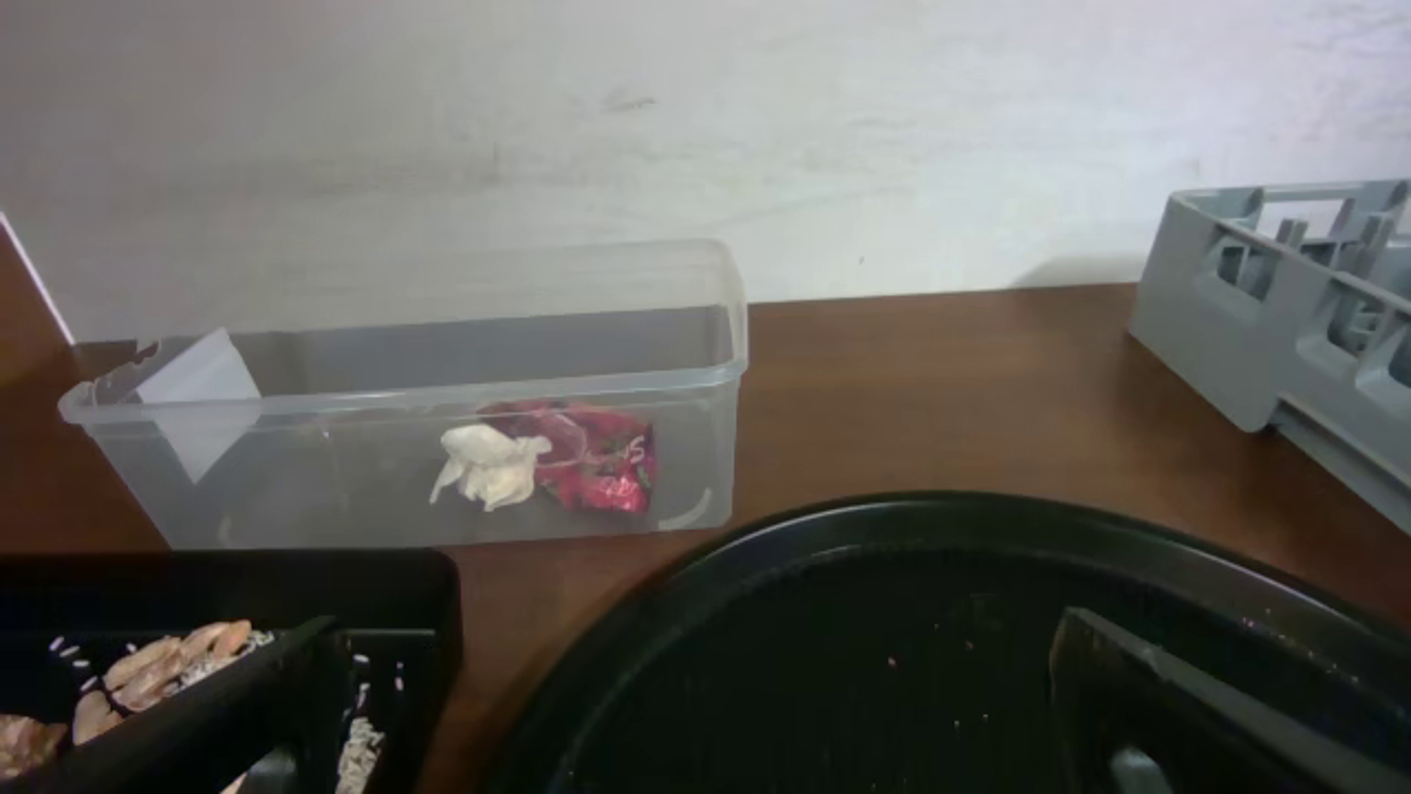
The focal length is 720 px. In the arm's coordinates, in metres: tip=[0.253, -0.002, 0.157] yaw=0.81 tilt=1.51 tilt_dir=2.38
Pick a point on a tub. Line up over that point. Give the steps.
Tub: at (397, 398)
Spot straight below the gripper: below the image
Gap right in the image ≈ -0.136 m
Gap up in the image ≈ 0.202 m
Image right, in the arm's axes = (cos(yaw), sin(yaw)) = (cos(0.81), sin(0.81)) = (0.689, 0.724)
Image up, in the arm's axes = (-sin(yaw), cos(yaw)) = (-0.724, 0.689)
Move = gap right × image right + gap up × image up = -0.136 × (0.689, 0.724) + 0.202 × (-0.724, 0.689) = (-0.240, 0.041) m
Target = tip + move = (0.253, -0.002) + (-0.240, 0.041) = (0.013, 0.039) m
Distance to move = √((-0.240)² + 0.041²) = 0.243 m
Lined up before the move (within 0.02 m)? 0.243 ≥ 0.02, so no
